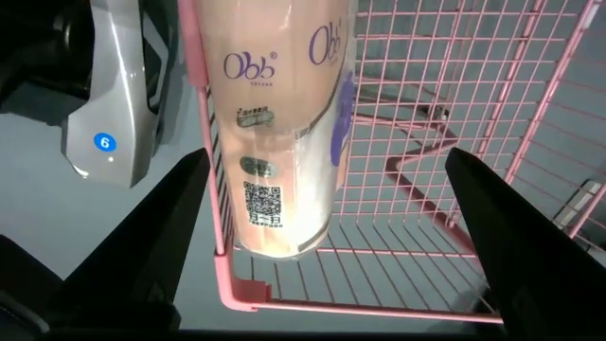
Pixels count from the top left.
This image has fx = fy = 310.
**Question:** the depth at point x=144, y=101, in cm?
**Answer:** Seen from the camera, point x=144, y=101 lies at a depth of 71.6 centimetres.

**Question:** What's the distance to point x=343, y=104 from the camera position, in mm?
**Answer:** From where the picture was taken, point x=343, y=104 is about 218 millimetres away.

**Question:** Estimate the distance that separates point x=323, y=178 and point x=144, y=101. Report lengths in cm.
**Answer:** distance from point x=323, y=178 to point x=144, y=101 is roughly 64.5 centimetres

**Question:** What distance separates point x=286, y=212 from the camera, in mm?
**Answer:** The estimated depth of point x=286, y=212 from the camera is 225 millimetres.

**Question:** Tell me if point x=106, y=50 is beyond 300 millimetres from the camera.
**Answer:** Yep

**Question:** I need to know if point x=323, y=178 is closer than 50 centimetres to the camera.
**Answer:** Yep

